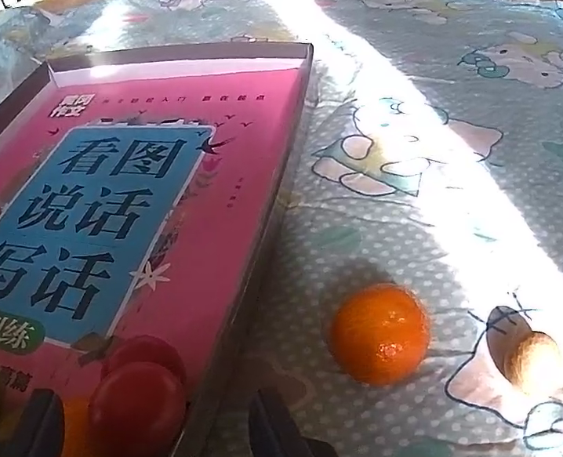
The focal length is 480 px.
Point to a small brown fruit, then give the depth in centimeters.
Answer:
[531,351], 16.6 centimeters

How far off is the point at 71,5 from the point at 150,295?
1.887ft

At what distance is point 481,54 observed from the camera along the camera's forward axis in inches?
14.69

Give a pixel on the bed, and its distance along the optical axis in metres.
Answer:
(558, 167), 0.265 metres

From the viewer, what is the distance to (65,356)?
19.0 cm

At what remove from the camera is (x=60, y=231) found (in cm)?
24.4

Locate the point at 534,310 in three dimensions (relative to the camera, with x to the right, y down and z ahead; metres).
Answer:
(0.118, 0.033, 0.198)

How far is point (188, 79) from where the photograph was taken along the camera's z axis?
0.342 meters

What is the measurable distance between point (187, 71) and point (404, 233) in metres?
0.206

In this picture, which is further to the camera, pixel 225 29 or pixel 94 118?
pixel 225 29

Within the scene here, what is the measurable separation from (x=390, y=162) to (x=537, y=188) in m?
0.091

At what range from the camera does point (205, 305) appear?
205mm

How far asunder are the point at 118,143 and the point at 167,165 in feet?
0.165

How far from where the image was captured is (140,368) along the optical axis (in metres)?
0.134

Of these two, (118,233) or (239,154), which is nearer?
(118,233)

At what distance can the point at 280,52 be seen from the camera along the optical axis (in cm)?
32.0

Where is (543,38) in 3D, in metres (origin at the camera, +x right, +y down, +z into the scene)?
(0.266, -0.185, 0.396)

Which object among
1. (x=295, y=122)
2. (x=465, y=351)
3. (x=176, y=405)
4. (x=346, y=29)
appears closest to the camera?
(x=176, y=405)

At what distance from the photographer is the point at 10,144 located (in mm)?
320
